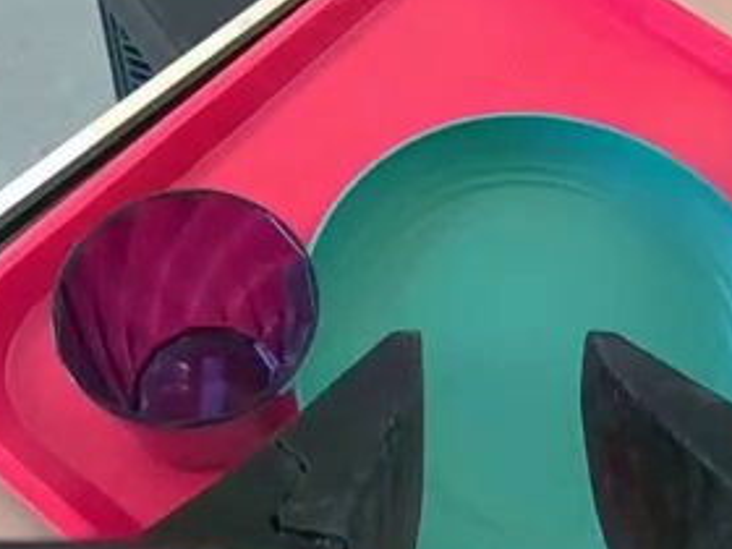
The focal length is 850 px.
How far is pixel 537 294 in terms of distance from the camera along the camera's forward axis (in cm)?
43.2

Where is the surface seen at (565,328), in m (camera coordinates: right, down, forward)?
(0.102, 0.027, 0.425)

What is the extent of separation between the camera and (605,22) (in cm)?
53.4

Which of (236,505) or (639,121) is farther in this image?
(639,121)

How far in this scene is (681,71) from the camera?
522 millimetres

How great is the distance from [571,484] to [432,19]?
293 mm

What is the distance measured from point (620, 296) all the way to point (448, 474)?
133 millimetres

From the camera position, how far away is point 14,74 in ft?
5.170

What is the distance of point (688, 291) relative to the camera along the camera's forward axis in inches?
17.27

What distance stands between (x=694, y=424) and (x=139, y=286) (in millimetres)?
304

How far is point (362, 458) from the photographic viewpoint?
0.234 feet

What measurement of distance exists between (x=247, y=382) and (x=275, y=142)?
0.142 meters

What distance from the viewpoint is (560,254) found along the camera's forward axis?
0.443m

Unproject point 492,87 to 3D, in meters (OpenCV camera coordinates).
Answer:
(0.077, -0.113, 0.503)

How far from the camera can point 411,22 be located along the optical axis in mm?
519

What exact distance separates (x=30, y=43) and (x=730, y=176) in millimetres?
1455

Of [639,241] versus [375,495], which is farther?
[639,241]

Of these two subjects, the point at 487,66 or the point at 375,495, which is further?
the point at 487,66

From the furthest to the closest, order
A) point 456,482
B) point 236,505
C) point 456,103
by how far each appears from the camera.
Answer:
point 456,103, point 456,482, point 236,505

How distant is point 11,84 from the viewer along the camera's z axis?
5.125 feet

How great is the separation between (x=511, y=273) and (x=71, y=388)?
219 millimetres

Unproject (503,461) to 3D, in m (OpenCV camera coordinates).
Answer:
(0.064, 0.086, 0.392)

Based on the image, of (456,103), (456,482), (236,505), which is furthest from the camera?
(456,103)
